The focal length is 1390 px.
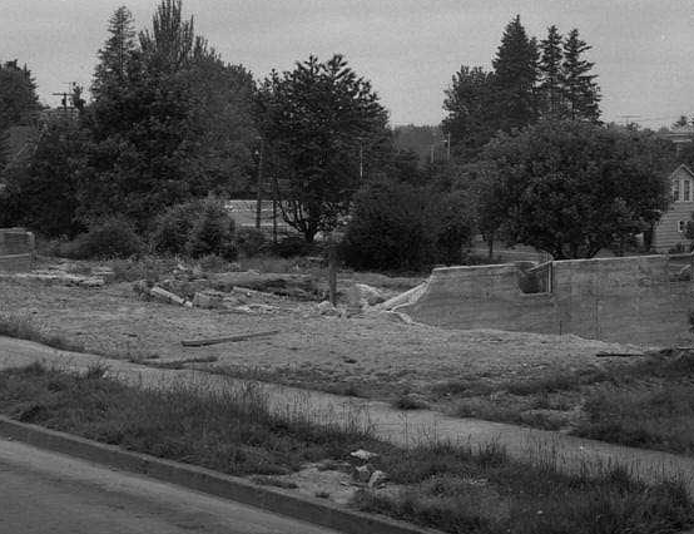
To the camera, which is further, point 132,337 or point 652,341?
point 652,341

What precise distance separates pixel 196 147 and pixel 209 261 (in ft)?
64.6

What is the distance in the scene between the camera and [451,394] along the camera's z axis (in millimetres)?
14746

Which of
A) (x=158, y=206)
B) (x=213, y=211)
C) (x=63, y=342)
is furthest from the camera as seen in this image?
(x=158, y=206)

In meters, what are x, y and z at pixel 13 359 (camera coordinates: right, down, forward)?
(-4.15, 1.15, 17.21)

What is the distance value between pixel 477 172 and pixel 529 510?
55.9 metres

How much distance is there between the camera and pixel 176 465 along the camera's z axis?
11.0 metres

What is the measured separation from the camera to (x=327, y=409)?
13395 mm

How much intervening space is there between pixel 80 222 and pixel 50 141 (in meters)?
5.20

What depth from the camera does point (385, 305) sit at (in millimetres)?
29327

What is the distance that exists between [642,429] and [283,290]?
21518 millimetres

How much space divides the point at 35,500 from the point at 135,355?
8.03 m

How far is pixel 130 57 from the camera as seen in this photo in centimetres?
6177

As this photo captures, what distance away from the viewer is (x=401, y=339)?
21.2m

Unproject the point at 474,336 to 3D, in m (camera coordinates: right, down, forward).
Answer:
(1.98, 1.07, 22.10)

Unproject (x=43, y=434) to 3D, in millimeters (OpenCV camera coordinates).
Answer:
(-2714, 1491, 12423)

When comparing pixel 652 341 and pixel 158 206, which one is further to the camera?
pixel 158 206

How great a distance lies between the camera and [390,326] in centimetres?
2384

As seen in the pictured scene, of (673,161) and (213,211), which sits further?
(673,161)

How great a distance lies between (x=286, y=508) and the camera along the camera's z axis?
32.8 feet

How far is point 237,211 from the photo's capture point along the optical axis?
3116 inches

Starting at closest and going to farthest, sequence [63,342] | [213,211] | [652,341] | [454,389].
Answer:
[454,389], [63,342], [652,341], [213,211]

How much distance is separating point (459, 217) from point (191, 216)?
43.5 feet
